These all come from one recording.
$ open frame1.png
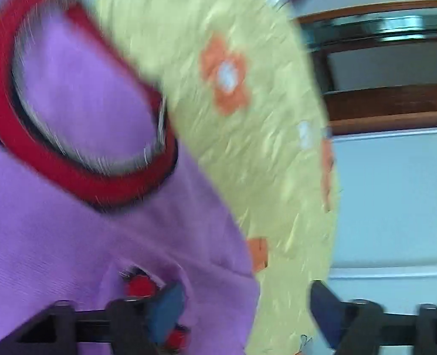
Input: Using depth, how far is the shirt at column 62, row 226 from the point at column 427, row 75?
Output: approx. 4039 mm
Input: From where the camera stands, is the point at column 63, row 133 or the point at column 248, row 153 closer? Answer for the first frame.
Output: the point at column 63, row 133
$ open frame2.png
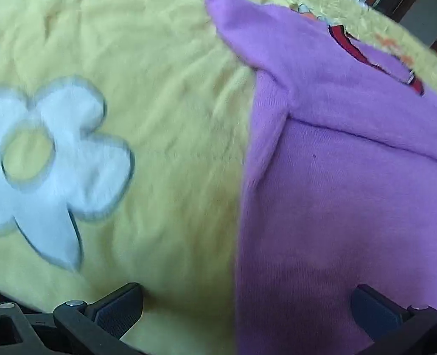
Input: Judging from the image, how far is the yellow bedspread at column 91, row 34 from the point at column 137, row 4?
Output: approx. 73 mm
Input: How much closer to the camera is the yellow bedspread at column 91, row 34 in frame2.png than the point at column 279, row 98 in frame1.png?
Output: 266 mm
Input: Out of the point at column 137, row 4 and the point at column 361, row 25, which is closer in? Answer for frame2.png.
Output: the point at column 137, row 4
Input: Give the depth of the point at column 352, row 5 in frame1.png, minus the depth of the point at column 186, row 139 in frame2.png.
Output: 1726 mm
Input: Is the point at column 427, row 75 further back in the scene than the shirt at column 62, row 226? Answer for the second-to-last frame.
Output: yes
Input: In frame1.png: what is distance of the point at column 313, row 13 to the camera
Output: approx. 2045 mm
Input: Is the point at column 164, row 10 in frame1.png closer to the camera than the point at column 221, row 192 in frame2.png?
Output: no
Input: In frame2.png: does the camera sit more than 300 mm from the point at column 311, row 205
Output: no
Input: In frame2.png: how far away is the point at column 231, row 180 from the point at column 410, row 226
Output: approx. 123 mm
